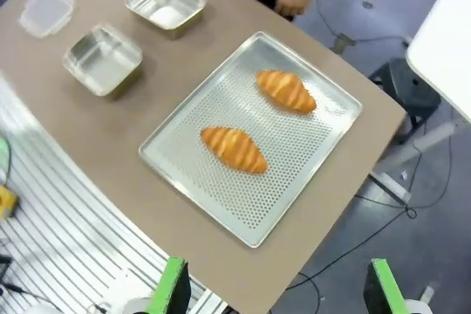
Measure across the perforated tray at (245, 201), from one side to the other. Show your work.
Actual size ≈ 31.0 cm
Edge pixels: (196, 88), (308, 178)
Size in pixels = √((308 − 196)² + (178 − 88)²) = 144 px
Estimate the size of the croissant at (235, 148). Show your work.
Actual size ≈ 12.7 cm
Edge pixels: (214, 127), (260, 173)
Size in pixels = √((260 − 214)² + (173 − 127)²) = 65 px
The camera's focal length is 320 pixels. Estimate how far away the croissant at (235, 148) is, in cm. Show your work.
Distance from the camera = focal length × actual size ÷ size in pixels = 320 × 12.7 ÷ 65 = 62.5 cm
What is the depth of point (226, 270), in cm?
58.0
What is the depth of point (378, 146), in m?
0.702
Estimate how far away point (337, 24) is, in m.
1.899
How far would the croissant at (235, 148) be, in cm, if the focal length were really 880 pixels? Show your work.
Distance from the camera = focal length × actual size ÷ size in pixels = 880 × 12.7 ÷ 65 = 171.9 cm
